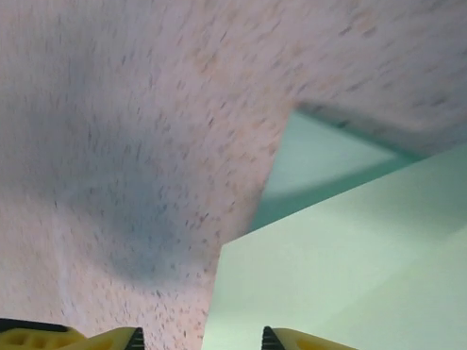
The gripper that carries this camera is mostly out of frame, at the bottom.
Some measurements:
The forward distance from the fingertips along the gripper's axis to the green paper at <298, 270> is 6.4 cm.
Compared with the fingertips, the green paper at <298, 270> sits off to the side by 4.2 cm to the right.
